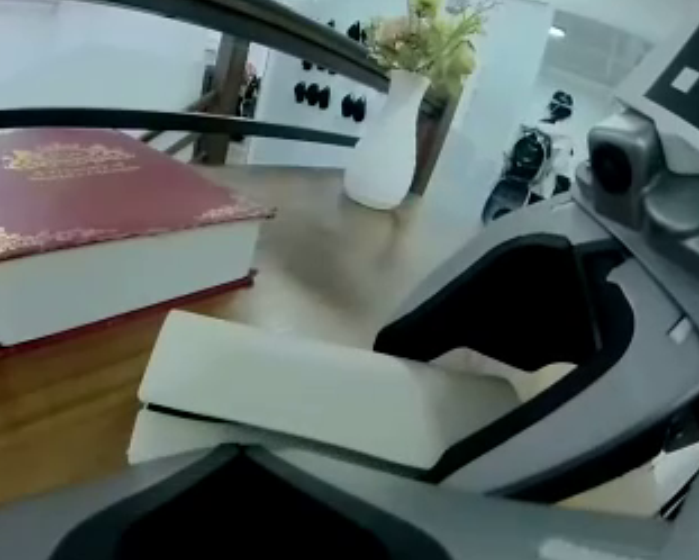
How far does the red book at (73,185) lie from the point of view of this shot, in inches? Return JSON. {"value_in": 6.2}
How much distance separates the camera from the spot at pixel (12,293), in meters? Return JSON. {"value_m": 0.092}
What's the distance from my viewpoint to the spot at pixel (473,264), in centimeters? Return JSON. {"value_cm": 16.2}
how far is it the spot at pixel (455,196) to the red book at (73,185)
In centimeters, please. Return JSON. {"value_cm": 344.4}
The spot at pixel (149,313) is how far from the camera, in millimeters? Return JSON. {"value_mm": 161}
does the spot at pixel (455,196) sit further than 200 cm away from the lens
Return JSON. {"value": true}
